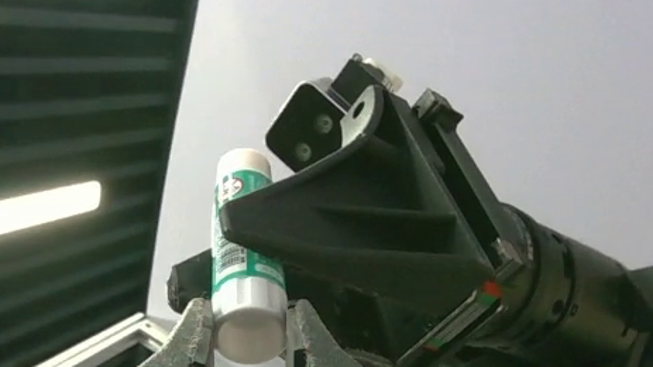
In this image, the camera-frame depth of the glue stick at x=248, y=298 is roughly 14.3 centimetres.
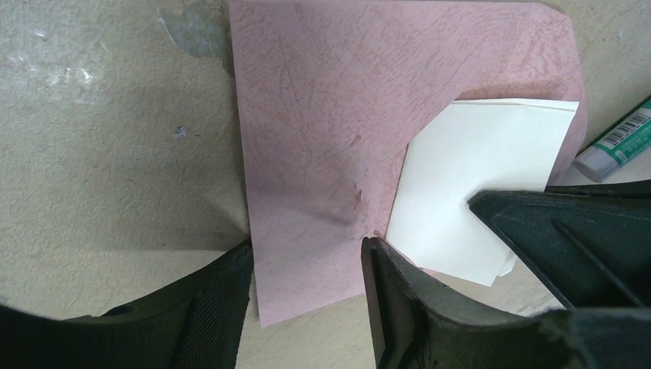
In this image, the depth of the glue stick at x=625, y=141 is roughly 18.1 centimetres.
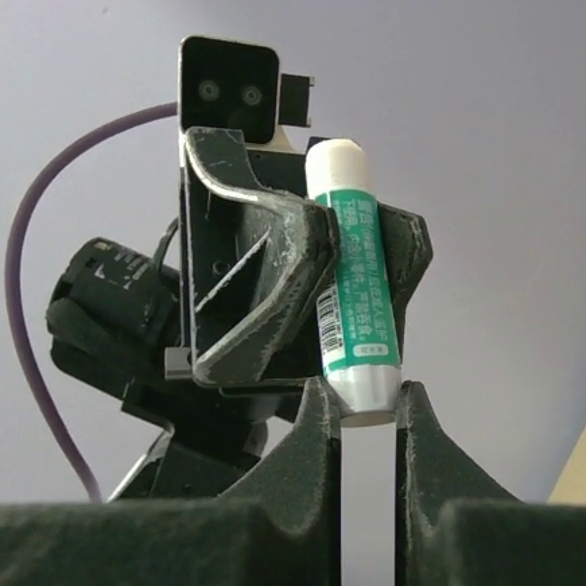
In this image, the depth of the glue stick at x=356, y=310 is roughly 14.0 centimetres.
